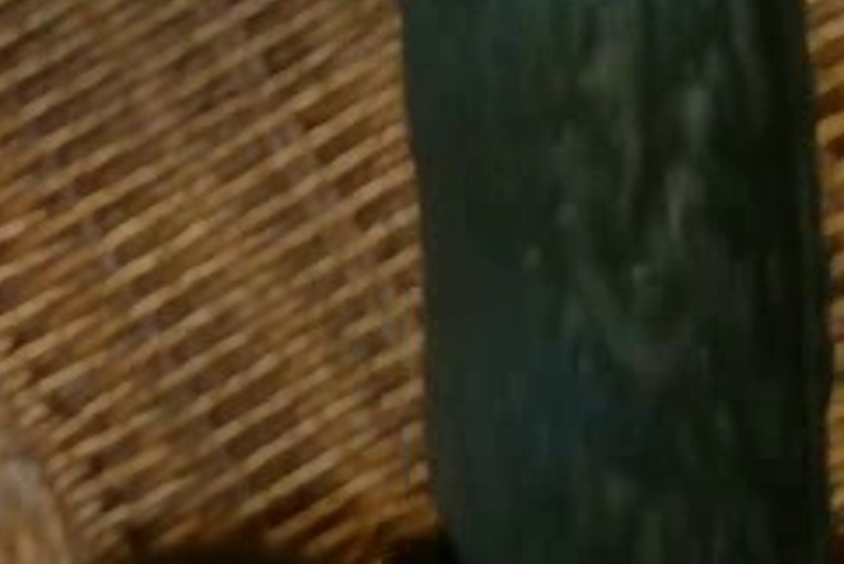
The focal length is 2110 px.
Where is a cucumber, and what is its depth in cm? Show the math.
Pixel: (611, 103)
Edge pixels: (427, 231), (818, 201)
Apparent size = √((818 − 427)² + (231 − 201)²) = 392 px
Physical size ≈ 2.9 cm
Depth = focal length × physical size ÷ apparent size = 2110 × 2.9 ÷ 392 = 15.6 cm
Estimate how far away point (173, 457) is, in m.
0.313
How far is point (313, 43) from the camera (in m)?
0.291
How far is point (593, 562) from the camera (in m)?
0.157
